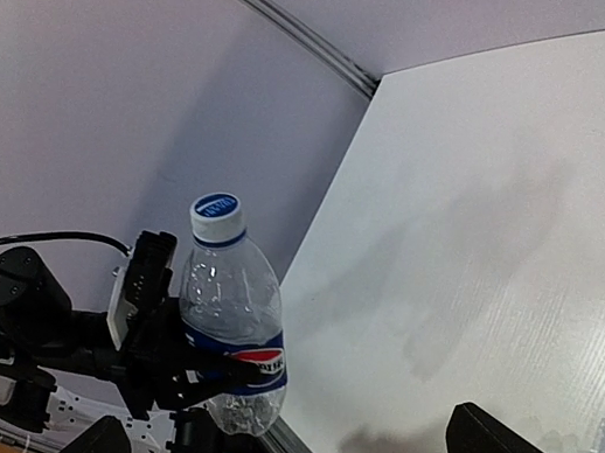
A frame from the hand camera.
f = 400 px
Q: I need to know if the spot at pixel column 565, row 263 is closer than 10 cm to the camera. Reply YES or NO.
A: NO.
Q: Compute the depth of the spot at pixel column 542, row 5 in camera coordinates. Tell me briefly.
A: Estimated at 44.8 cm.
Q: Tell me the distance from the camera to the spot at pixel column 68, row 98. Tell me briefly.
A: 59.5 cm or so.
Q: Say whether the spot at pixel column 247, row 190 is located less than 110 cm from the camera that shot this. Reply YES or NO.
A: YES.
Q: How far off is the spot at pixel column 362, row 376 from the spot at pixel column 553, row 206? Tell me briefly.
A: About 32.4 cm apart.
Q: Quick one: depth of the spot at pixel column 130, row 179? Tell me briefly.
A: 67.0 cm from the camera.
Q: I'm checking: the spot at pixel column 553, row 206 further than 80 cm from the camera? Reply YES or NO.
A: NO.
